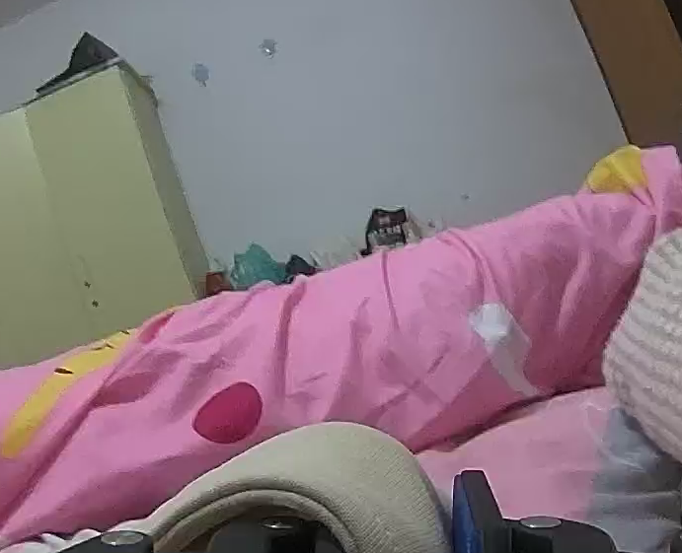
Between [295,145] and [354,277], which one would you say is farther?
[295,145]

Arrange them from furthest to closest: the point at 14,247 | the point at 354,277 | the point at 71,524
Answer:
1. the point at 14,247
2. the point at 354,277
3. the point at 71,524

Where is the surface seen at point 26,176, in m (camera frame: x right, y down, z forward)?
(-1.010, -0.324, 2.195)

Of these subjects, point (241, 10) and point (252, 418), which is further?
point (241, 10)

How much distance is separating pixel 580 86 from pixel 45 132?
187.1cm

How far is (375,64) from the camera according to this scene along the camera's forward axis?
8.373ft

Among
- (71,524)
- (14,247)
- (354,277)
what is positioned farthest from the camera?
(14,247)

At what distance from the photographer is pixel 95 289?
219.8cm

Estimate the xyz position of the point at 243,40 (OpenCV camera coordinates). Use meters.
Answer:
(-0.361, -0.846, 2.549)

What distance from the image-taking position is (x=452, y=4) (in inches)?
100.45

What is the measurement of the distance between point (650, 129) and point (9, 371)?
2294 millimetres

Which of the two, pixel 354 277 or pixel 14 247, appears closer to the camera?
pixel 354 277

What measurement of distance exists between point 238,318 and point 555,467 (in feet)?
0.846

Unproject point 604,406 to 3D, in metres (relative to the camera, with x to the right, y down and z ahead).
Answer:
(0.192, 0.095, 0.509)

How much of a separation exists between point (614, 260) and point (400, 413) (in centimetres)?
22.7

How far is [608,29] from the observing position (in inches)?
91.74

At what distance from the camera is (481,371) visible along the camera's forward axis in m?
0.538

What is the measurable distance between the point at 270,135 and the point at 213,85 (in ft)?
0.929

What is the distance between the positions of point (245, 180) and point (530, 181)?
101.2cm

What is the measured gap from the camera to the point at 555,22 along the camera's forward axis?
2554 mm

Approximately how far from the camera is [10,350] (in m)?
2.181

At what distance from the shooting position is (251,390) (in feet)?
1.644

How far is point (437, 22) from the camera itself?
100.42 inches
